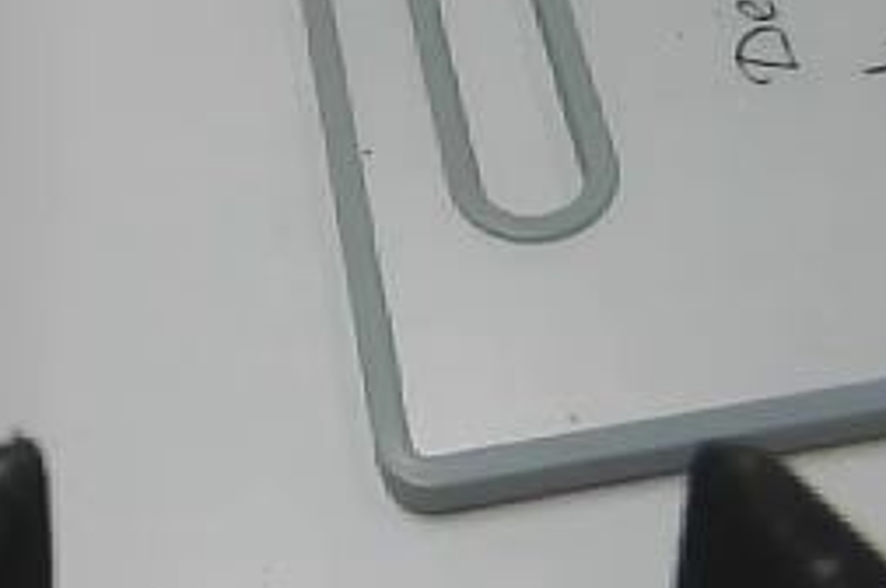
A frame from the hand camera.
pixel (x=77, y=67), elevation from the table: 0.0 cm
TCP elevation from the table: 21.4 cm
